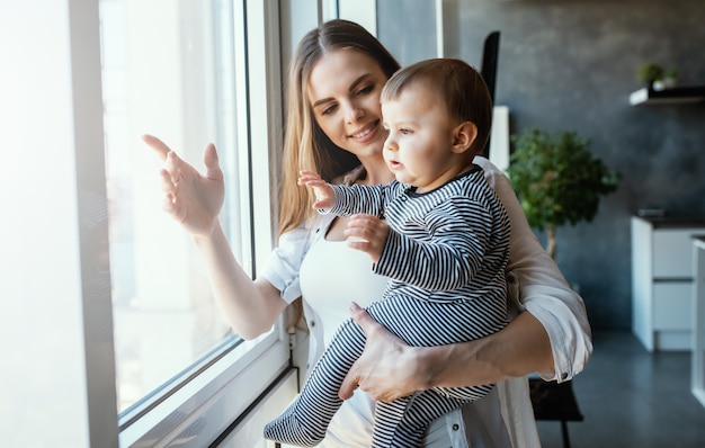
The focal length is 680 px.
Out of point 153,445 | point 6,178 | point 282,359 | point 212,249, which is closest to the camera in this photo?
point 6,178

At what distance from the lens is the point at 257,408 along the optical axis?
1.48m

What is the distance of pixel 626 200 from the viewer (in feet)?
20.1

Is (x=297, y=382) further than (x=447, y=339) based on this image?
Yes

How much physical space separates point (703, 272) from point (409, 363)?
3773 mm

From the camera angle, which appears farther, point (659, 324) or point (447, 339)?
point (659, 324)

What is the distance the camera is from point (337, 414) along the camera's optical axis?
1380mm

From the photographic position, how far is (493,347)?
112cm

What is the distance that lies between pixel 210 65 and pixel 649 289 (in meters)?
4.89

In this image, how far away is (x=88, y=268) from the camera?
2.67ft

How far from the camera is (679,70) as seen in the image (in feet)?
19.7

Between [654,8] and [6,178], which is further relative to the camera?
[654,8]

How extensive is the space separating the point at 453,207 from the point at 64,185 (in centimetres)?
55

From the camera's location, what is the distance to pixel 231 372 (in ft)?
4.58

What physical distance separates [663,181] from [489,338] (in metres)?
5.63

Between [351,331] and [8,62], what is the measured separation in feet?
2.22

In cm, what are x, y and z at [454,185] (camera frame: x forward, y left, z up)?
(108, -16, 6)

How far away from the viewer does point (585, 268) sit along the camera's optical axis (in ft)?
20.4

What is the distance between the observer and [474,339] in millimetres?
1124

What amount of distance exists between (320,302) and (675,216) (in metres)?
5.56

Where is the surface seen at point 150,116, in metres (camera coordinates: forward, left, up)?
(1.47, 0.44, 0.23)

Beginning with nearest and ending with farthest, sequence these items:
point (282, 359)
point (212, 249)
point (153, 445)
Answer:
point (153, 445), point (212, 249), point (282, 359)

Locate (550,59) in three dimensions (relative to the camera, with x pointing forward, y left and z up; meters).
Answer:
(6.10, -1.77, 1.48)
